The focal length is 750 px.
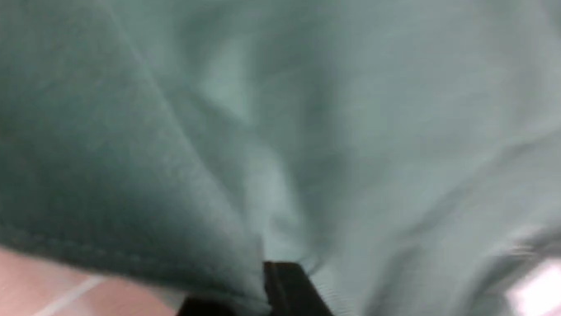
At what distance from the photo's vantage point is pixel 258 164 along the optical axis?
20.5cm

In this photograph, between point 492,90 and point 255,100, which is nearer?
point 255,100

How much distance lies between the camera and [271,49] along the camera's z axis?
0.644ft

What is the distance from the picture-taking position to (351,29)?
0.202 meters

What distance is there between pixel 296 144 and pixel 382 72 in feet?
0.103

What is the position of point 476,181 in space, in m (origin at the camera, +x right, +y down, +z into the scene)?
(0.060, 0.007, 0.235)

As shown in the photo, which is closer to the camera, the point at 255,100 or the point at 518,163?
the point at 255,100

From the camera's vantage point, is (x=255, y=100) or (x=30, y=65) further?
(x=255, y=100)

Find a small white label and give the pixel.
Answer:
(547,299)

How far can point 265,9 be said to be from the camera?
0.192 meters

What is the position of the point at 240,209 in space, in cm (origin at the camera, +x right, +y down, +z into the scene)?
(-1.1, 1.4, 20.6)

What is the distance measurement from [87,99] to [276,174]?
2.30 inches

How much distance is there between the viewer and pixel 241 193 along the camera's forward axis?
0.205m

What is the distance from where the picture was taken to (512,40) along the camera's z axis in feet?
0.740

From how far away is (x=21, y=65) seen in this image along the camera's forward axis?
0.548 ft

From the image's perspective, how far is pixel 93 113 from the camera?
17.8 cm

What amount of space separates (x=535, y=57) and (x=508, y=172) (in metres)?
0.036

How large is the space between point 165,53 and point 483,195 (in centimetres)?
11.1
